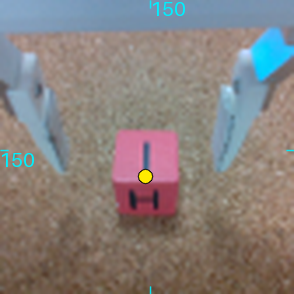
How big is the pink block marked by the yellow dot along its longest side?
About 4.8 centimetres.
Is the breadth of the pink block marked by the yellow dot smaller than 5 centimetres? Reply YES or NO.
YES.
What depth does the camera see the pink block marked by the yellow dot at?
About 19.2 centimetres.
